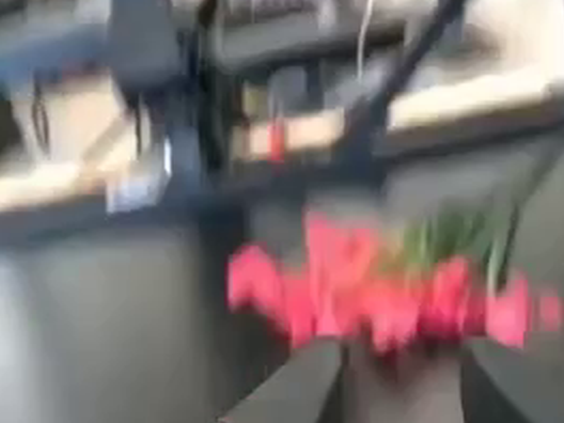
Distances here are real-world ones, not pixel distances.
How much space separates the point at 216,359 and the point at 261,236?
0.155 metres

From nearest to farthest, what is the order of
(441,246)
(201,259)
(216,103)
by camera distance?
(441,246), (201,259), (216,103)

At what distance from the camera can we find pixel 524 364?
0.295ft

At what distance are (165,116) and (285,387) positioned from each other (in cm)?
53.5

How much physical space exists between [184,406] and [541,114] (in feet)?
1.341

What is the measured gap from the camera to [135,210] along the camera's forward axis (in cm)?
63.4

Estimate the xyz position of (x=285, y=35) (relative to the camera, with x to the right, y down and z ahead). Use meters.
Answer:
(0.007, -0.242, 0.972)

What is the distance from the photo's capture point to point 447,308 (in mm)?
353

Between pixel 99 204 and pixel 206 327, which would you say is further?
pixel 99 204

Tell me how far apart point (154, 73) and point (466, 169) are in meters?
0.265

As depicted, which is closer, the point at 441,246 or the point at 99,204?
the point at 441,246

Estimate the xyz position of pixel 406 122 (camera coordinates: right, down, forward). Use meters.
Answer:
(0.115, -0.080, 0.630)

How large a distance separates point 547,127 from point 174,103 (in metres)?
0.321

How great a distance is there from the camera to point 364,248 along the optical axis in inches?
15.09

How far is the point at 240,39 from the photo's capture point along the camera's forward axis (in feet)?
3.263

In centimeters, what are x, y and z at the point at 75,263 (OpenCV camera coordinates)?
(-16.3, 4.2, 56.5)

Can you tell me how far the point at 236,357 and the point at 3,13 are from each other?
86.6 cm

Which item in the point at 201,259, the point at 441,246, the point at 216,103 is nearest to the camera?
the point at 441,246

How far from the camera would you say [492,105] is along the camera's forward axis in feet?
2.026

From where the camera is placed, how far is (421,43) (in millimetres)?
572

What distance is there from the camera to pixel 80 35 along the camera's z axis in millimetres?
940

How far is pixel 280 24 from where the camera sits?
3.328 ft
